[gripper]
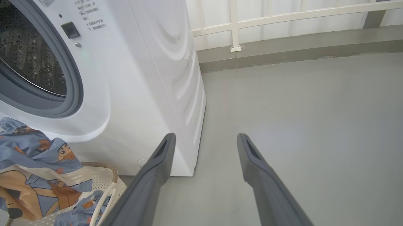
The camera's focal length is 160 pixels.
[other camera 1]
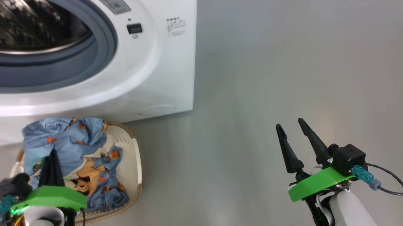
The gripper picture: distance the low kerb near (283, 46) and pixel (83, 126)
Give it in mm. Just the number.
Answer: 1042
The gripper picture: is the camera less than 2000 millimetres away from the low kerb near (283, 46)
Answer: Yep.
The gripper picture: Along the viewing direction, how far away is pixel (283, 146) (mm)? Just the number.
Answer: 509
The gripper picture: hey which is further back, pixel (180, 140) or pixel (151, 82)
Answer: pixel (180, 140)
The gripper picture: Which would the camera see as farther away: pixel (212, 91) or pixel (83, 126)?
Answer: pixel (212, 91)
